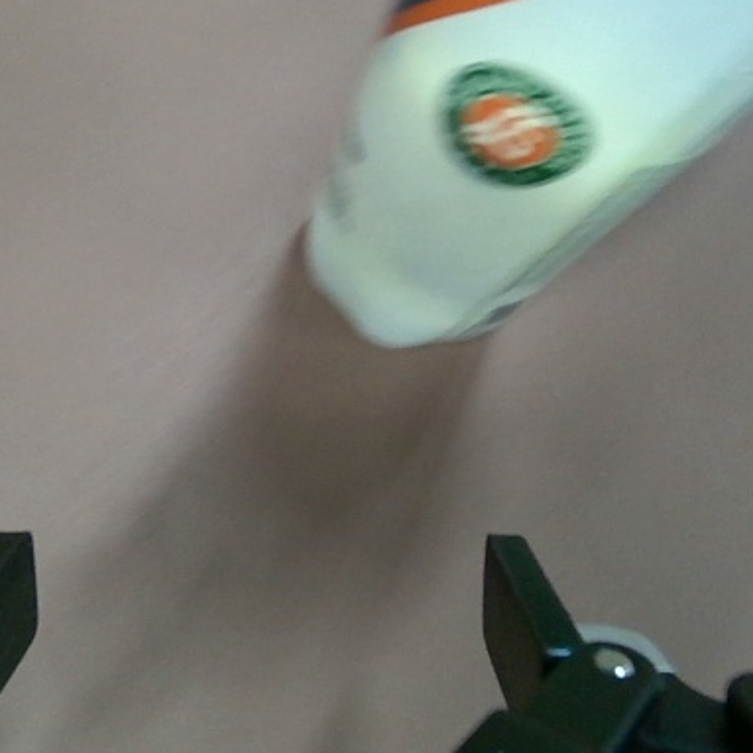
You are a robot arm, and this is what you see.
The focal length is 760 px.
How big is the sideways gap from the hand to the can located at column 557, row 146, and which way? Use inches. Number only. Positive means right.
2.2

